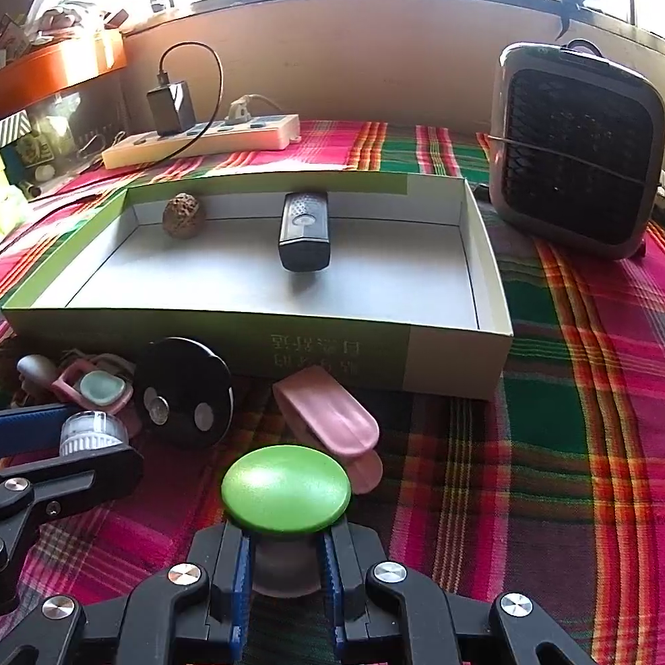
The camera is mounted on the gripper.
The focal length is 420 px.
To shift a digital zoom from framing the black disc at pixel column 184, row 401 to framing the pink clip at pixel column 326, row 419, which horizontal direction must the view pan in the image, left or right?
right
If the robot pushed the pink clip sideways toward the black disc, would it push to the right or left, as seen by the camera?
left
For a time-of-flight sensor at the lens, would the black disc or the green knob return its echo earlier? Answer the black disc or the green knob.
the green knob
